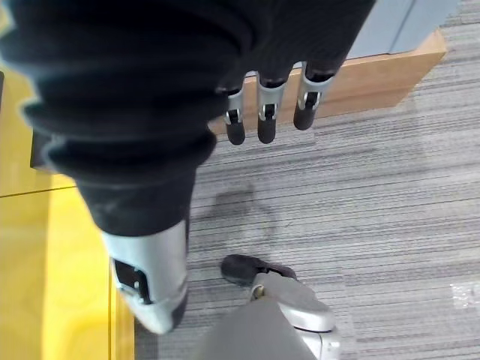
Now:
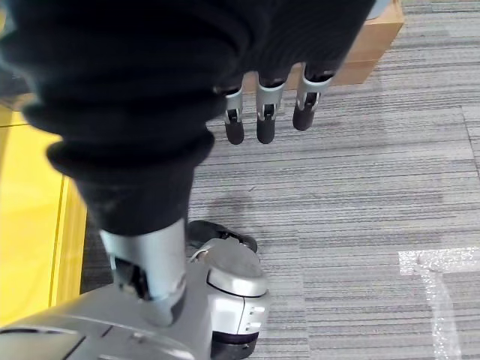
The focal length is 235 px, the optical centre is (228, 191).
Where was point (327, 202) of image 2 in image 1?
[370, 234]
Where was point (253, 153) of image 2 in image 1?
[286, 186]
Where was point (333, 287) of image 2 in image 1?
[385, 326]
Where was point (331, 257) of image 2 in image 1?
[380, 294]
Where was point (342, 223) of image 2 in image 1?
[388, 257]
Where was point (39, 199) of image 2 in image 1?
[86, 265]
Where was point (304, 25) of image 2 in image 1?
on the gripper
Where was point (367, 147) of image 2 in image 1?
[407, 173]
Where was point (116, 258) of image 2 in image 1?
on the gripper
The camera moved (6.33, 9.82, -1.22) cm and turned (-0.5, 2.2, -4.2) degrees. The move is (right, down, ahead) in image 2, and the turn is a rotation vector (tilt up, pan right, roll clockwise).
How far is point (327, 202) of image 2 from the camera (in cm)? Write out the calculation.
In image 1: (370, 234)
Lens distortion: small
Corrected for the turn = (370, 234) rotated by (0.5, -2.2, 4.2) degrees = (354, 241)
Shift in y = 241 - 202 = 39 px
Pixels from centre = 241 - 191 = 50 px
Depth = (focal length * move down - pixels from centre * move ahead) / shift = (235 * 9.82 - 50 * (-1.22)) / 39 = (2307.7 - (-61)) / 39 = 2368.7 / 39 = 60.7 cm
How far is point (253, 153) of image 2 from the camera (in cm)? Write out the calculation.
In image 1: (286, 186)
Lens distortion: small
Corrected for the turn = (286, 186) rotated by (0.5, -2.2, 4.2) degrees = (277, 188)
Shift in y = 188 - 153 = 35 px
Pixels from centre = 188 - 191 = -3 px
Depth = (focal length * move down - pixels from centre * move ahead) / shift = (235 * 9.82 - (-3) * (-1.22)) / 35 = (2307.7 - 3.66) / 35 = 2304.04 / 35 = 65.8 cm
